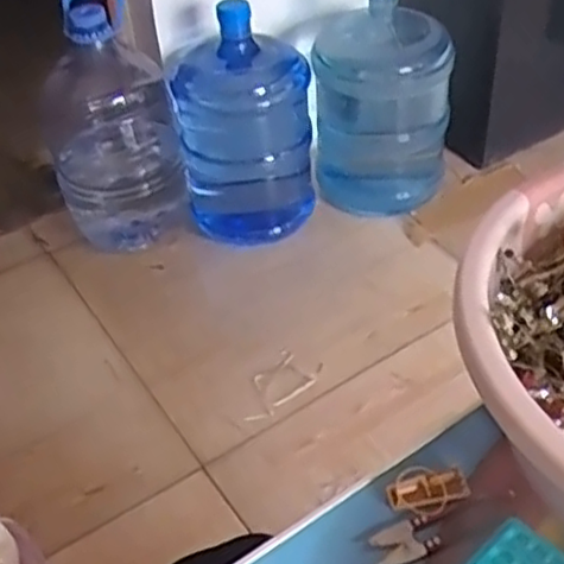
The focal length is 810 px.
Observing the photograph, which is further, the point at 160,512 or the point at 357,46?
the point at 357,46

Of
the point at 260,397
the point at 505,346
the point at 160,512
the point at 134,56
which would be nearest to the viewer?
the point at 505,346

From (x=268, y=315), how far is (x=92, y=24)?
0.589m

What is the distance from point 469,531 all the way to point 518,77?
1.327 meters

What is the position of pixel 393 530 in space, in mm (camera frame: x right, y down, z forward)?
(69, 153, 509)

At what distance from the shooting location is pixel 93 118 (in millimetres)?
1521

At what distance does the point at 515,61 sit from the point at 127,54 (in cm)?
77.3

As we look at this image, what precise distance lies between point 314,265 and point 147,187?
34.5 centimetres

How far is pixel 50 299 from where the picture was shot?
4.818 ft

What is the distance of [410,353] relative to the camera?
1.296 m

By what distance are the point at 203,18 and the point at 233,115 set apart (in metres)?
0.204

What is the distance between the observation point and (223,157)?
1.489 meters

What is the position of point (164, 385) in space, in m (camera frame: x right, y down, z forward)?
(-0.185, 0.162, 1.281)

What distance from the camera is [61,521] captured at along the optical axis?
3.702 ft

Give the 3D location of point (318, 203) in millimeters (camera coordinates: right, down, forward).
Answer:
(72, -154, 1589)

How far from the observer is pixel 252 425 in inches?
48.40

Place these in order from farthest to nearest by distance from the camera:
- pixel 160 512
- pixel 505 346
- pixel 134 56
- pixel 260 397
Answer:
pixel 134 56, pixel 260 397, pixel 160 512, pixel 505 346

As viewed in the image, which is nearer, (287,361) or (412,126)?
(287,361)

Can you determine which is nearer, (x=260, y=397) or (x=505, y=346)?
(x=505, y=346)

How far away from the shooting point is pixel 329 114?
1.620 meters

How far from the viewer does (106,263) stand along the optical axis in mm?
1530

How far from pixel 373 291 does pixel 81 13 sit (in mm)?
703

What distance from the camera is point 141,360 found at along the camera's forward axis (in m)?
1.325
